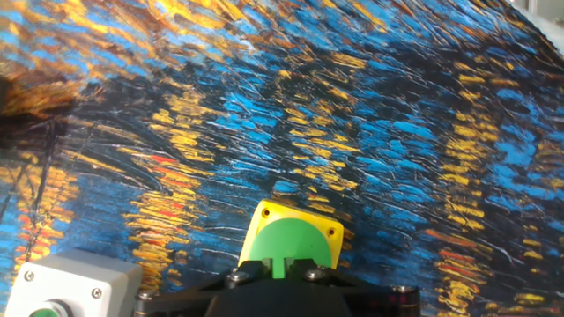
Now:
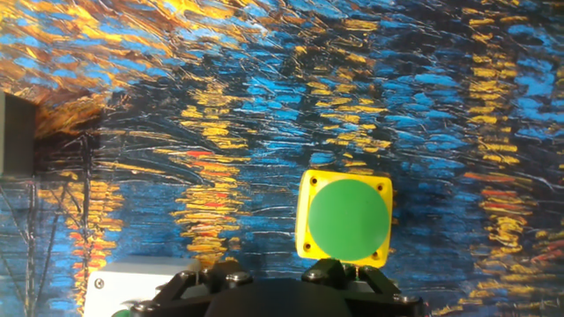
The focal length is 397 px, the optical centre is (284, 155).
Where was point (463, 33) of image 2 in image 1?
[450, 87]
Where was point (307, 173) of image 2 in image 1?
[261, 203]
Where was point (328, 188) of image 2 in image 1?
[277, 224]
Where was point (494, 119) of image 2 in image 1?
[466, 180]
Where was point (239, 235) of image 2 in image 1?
[187, 249]
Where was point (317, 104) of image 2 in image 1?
[291, 132]
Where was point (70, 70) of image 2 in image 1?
[49, 52]
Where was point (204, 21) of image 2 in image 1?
[193, 28]
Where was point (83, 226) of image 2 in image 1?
[34, 211]
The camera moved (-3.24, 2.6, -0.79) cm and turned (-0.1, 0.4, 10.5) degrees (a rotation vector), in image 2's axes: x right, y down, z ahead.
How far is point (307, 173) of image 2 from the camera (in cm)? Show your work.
Match in image 1: (261, 203)
Lens distortion: small
Without the rotation = (261, 203) rotated by (0.1, -0.4, -10.5) degrees = (267, 206)
Disparity in x = 267 − 307 = -40 px
Pixels from centre = 267 − 284 = -17 px
Depth = (focal length × move right − pixels from centre × move ahead) ÷ disparity = (397 × (-3.24) − (-17) × (-0.79)) ÷ (-40) = (-1286.28 − 13.43) ÷ (-40) = -1299.71 ÷ (-40) = 32.5 cm
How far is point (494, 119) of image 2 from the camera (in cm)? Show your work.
Match in image 1: (466, 180)
Lens distortion: small
Without the rotation = (466, 180) rotated by (0.1, -0.4, -10.5) degrees = (464, 146)
Disparity in x = 464 − 494 = -30 px
Pixels from centre = 464 − 284 = 180 px
Depth = (focal length × move right − pixels from centre × move ahead) ÷ disparity = (397 × (-3.24) − 180 × (-0.79)) ÷ (-30) = (-1286.28 − (-142.2)) ÷ (-30) = -1144.08 ÷ (-30) = 38.1 cm
